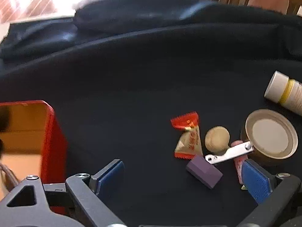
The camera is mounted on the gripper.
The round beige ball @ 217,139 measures 2.9 centimetres across.
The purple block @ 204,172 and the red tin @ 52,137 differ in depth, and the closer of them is the red tin.
